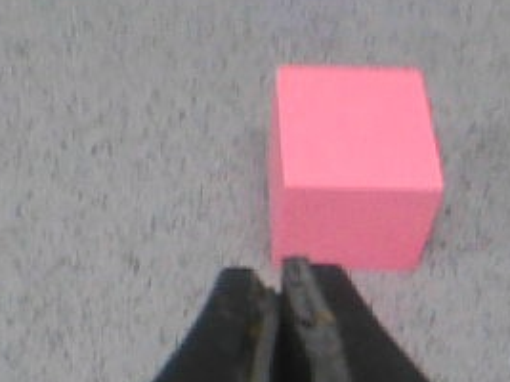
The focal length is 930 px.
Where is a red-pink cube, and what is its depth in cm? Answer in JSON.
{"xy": [354, 159], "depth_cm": 35.2}
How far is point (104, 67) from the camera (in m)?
0.455
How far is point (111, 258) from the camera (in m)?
0.385
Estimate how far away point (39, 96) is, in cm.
44.0
